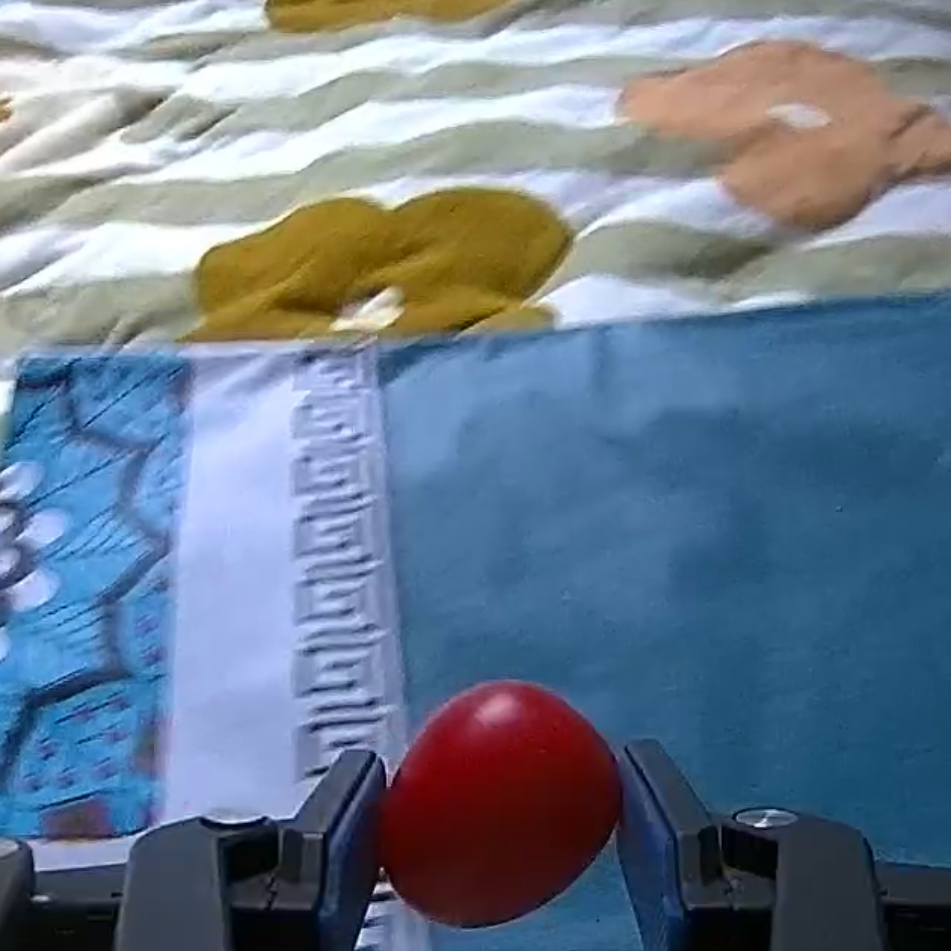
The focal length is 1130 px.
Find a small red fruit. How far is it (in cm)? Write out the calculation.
Pixel: (501, 803)
Edges: (403, 898), (584, 717)
Apparent size = √((584 − 403)² + (898 − 717)²) = 256 px
Actual size ≈ 3.3 cm
Distance from the camera = focal length × actual size / apparent size = 1130 × 3.3 / 256 = 14.6 cm
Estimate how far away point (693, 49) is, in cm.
93.3
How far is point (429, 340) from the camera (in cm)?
39.1
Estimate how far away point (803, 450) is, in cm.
35.0
